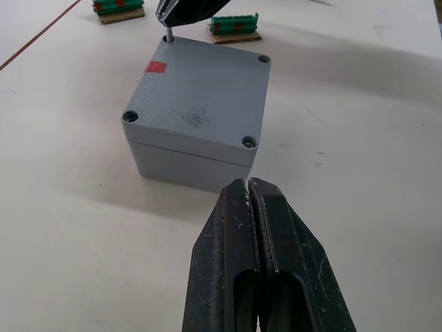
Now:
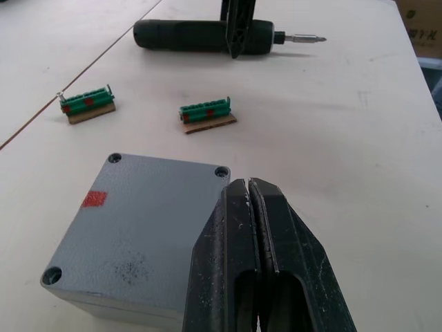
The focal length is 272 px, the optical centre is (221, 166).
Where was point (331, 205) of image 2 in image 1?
[343, 115]
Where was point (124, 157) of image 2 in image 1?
[177, 39]
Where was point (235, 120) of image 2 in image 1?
[260, 38]
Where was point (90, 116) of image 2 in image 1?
[121, 18]
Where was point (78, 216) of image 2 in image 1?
[144, 78]
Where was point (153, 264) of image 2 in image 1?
[213, 116]
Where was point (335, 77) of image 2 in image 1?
[355, 10]
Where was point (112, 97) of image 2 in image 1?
[142, 2]
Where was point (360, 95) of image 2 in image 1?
[376, 30]
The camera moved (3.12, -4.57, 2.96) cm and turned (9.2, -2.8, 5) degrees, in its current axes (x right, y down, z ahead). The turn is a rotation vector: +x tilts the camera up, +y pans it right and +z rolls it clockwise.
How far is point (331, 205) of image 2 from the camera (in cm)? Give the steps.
Same point in image 1: (343, 115)
Lens distortion: small
Without the rotation = (343, 115) rotated by (-9.2, 2.8, -5) degrees = (354, 148)
Disparity in y = 148 - 205 = -57 px
Pixels from centre = 148 - 166 = -18 px
Depth = (focal length × move down - pixels from centre × move ahead) / disparity = (272 × (-4.57) - (-18) × 2.96) / (-57) = (-1243.04 - (-53.28)) / (-57) = -1189.76 / (-57) = 20.9 cm
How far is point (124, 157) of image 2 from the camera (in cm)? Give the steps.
Same point in image 1: (177, 39)
Lens distortion: small
Without the rotation = (177, 39) rotated by (-9.2, 2.8, -5) degrees = (184, 93)
Disparity in y = 93 - 157 = -64 px
Pixels from centre = 93 - 166 = -73 px
Depth = (focal length × move down - pixels from centre × move ahead) / disparity = (272 × (-4.57) - (-73) × 2.96) / (-64) = (-1243.04 - (-216.08)) / (-64) = -1026.96 / (-64) = 16.0 cm
